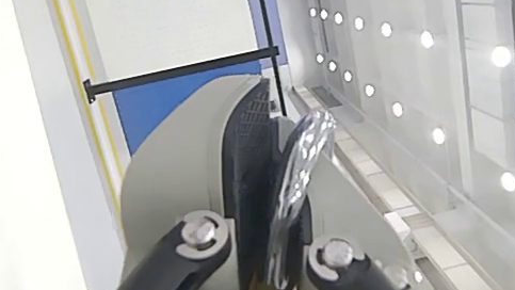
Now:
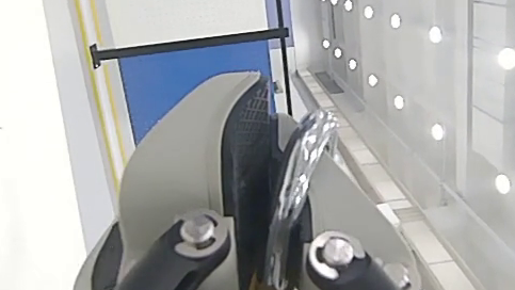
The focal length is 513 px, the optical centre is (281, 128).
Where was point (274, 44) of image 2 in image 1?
[266, 63]
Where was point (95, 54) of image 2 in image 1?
[89, 89]
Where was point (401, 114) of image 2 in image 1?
[400, 121]
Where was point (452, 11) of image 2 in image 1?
[441, 15]
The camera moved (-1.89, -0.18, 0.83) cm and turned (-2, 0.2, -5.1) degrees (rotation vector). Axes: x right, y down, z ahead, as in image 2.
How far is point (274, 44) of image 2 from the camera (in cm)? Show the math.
Same point in image 1: (266, 63)
Lens distortion: small
Without the rotation = (266, 63) rotated by (2, -0.2, 5.1) degrees = (271, 44)
Disparity in x = 271 - 274 = -3 px, too small to triangulate
Estimated depth ≈ 305.0 cm
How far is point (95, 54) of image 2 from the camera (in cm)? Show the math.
Same point in image 1: (89, 89)
Lens distortion: small
Without the rotation = (89, 89) rotated by (2, -0.2, 5.1) degrees = (91, 54)
Disparity in x = 91 - 95 = -4 px, too small to triangulate
Estimated depth ≈ 289.4 cm
